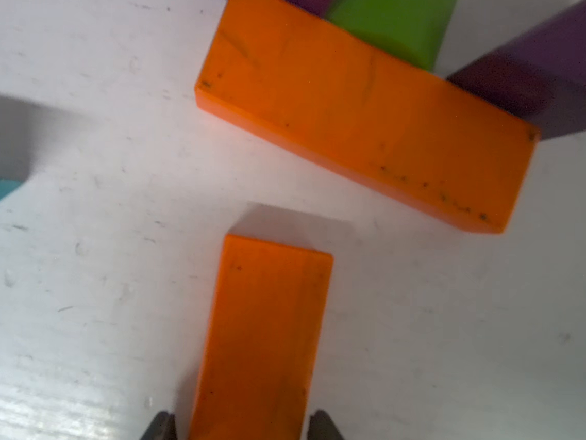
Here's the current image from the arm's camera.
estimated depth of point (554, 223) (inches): 4.9
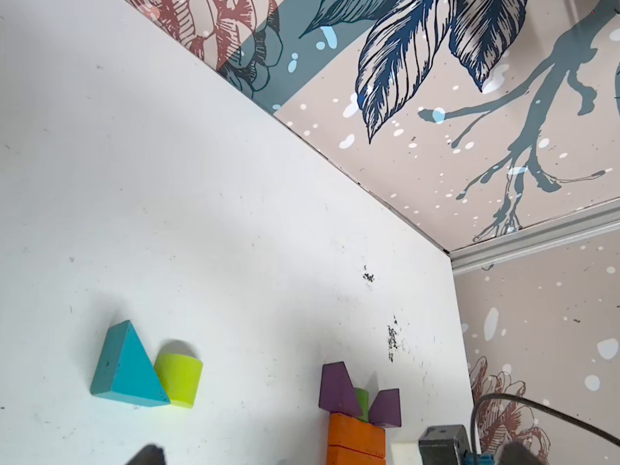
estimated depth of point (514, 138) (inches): 22.7
